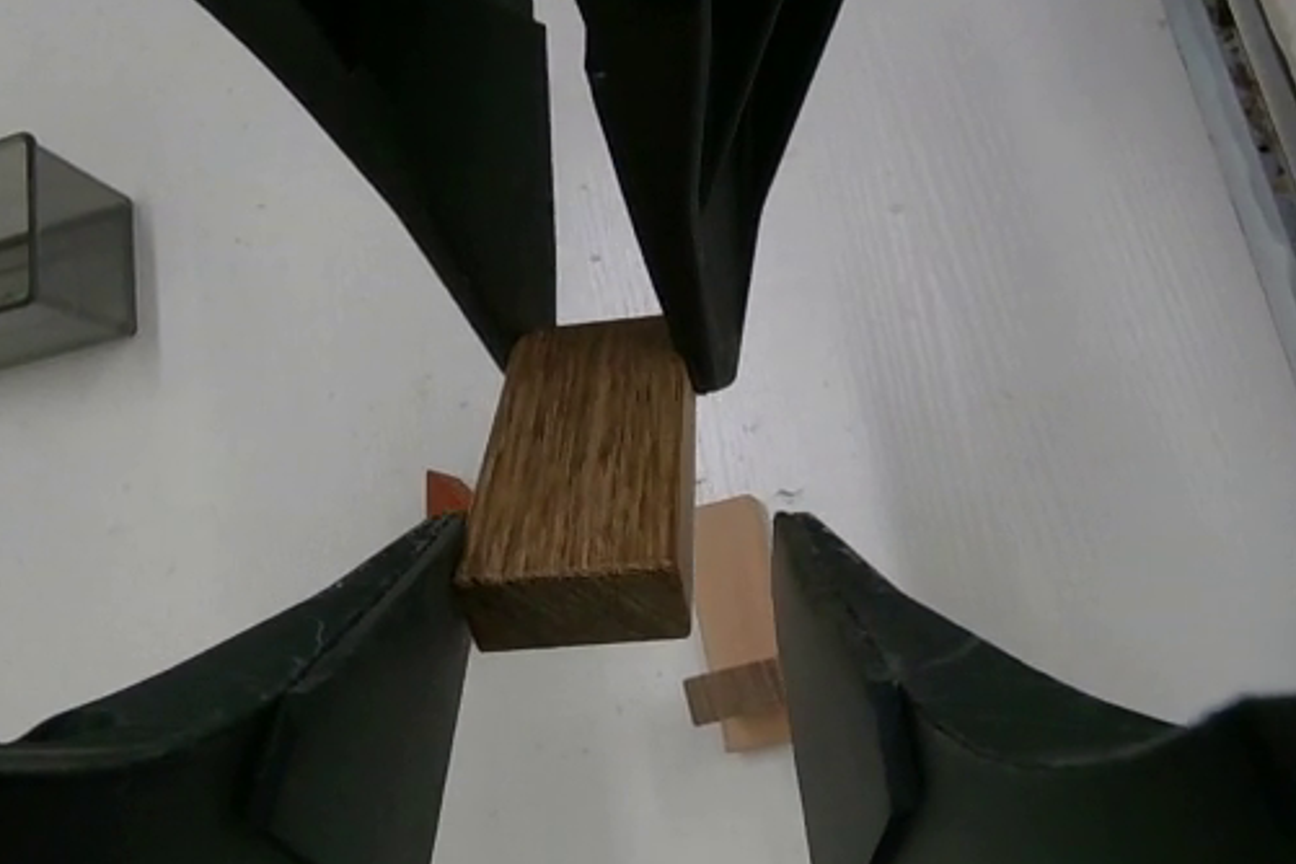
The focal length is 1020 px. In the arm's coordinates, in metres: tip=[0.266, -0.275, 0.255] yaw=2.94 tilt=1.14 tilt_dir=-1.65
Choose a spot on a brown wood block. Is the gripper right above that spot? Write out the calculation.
Brown wood block: pixel (733, 529)
Going straight down, the gripper lands at: (617, 535)
Gap right in the picture ≈ -0.029 m (as if seen from straight overhead; perspective puts the point's pixel right of the landing spot)
Gap up in the picture ≈ 0.031 m
Picture right, in the arm's axes = (cos(yaw), sin(yaw)) = (cos(2.94), sin(2.94)) = (-0.980, 0.200)
Picture up, in the arm's axes = (-sin(yaw), cos(yaw)) = (-0.200, -0.980)
Move = gap right * picture right + gap up * picture up = -0.029 * (-0.980, 0.200) + 0.031 * (-0.200, -0.980) = (0.022, -0.036) m
Target = tip + move = (0.266, -0.275) + (0.022, -0.036) = (0.288, -0.311) m
Distance to move = sqrt(0.022^2 + (-0.036)^2) = 0.042 m
Lined up (within 0.02 m)? 0.042 >= 0.02, so no
